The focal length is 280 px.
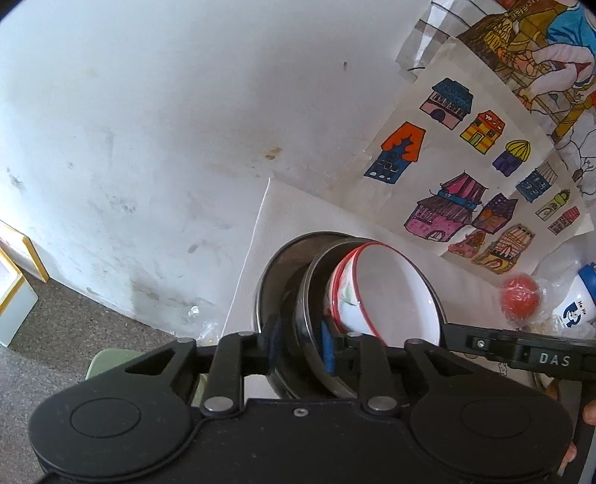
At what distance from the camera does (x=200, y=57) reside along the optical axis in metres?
0.209

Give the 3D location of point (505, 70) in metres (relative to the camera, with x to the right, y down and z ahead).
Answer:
(0.201, -0.183, 0.170)

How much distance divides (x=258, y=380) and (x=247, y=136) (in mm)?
238

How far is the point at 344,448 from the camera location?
0.147 feet

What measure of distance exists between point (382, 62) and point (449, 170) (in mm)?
141

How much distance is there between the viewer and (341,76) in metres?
0.217

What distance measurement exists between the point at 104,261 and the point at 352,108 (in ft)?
1.859

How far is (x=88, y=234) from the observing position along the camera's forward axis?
17.18 inches

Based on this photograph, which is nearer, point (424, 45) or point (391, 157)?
point (424, 45)

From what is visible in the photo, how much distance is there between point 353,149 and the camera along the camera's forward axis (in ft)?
0.898

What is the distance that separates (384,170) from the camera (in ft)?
0.942

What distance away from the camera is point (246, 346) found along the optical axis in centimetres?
10.2

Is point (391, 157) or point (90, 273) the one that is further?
point (90, 273)

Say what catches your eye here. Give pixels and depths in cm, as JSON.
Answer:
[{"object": "wider steel plate", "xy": [276, 276], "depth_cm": 19.0}, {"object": "steel bowl", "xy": [309, 298], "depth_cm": 15.3}, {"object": "white bowl", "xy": [387, 294], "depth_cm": 18.0}]

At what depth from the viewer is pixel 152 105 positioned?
24.9cm

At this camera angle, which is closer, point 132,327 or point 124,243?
point 124,243

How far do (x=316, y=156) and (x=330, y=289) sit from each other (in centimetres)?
18.1

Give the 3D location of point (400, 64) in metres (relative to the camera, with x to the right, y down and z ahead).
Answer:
(0.091, -0.175, 0.198)
